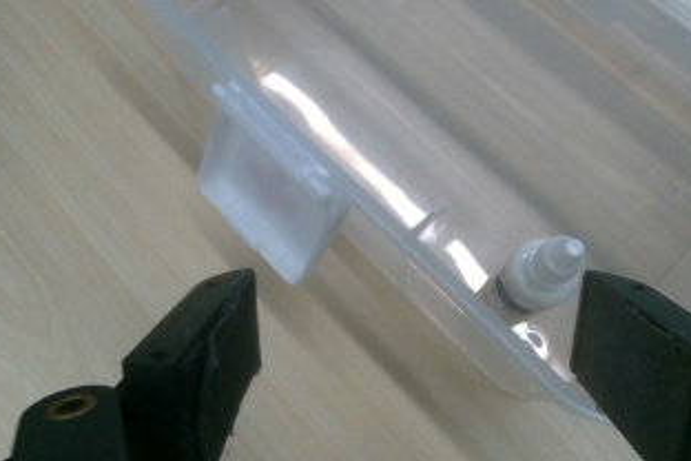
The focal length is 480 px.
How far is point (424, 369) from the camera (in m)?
0.248
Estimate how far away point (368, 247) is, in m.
0.263
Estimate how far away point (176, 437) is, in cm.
6.8
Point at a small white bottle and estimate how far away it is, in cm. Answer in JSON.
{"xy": [537, 282], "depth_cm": 19.4}
